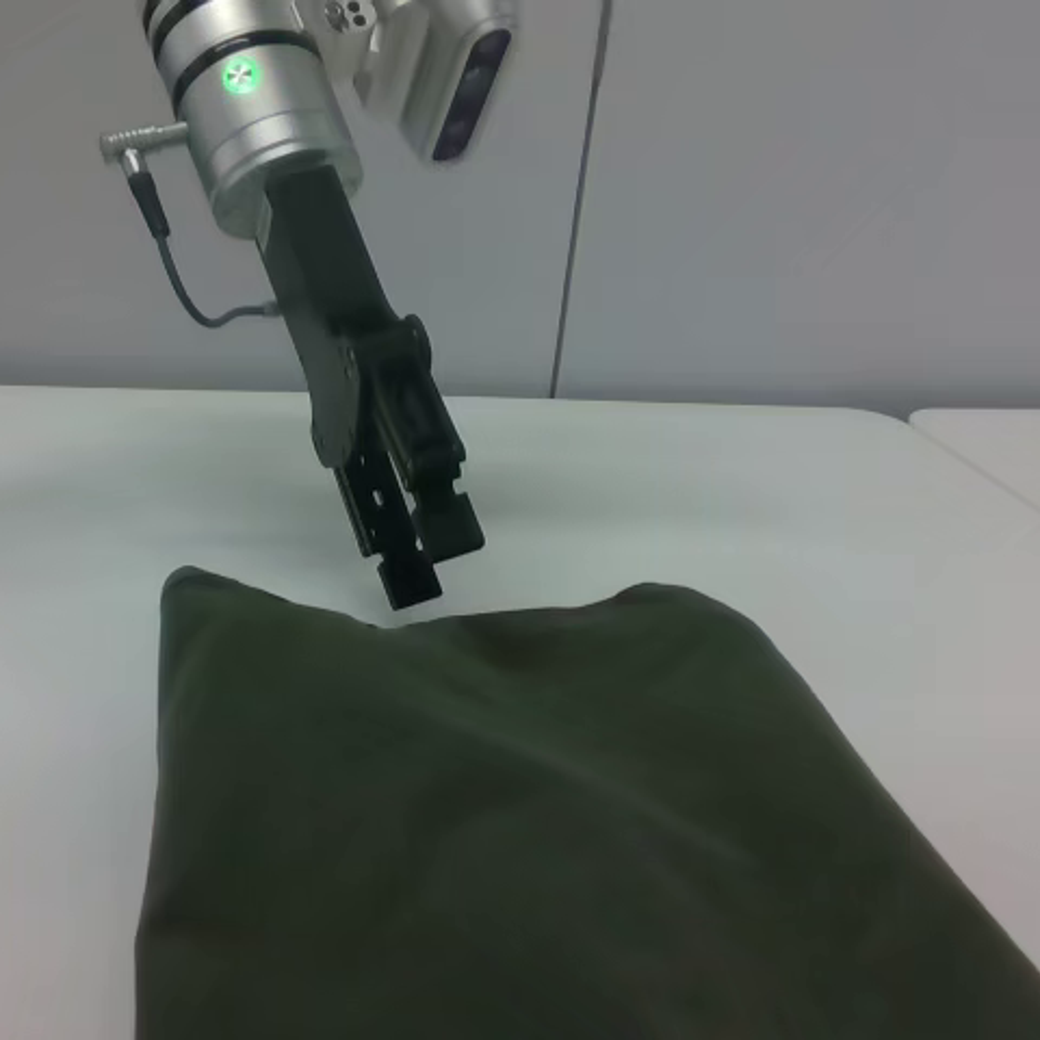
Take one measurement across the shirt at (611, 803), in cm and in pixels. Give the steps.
Physical size ≈ 22.0 cm
Opposite edges: (157, 803), (893, 803)
Size in the image = 893 - 157 = 736 px
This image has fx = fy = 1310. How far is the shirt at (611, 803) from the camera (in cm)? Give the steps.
Distance = focal length × physical size / size in the image = 1310 × 22.0 / 736 = 39.2 cm
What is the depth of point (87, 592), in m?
0.515
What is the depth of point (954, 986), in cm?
33.2
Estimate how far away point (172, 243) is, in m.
0.740
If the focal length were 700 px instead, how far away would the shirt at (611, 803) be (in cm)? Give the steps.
Distance = focal length × physical size / size in the image = 700 × 22.0 / 736 = 20.9 cm
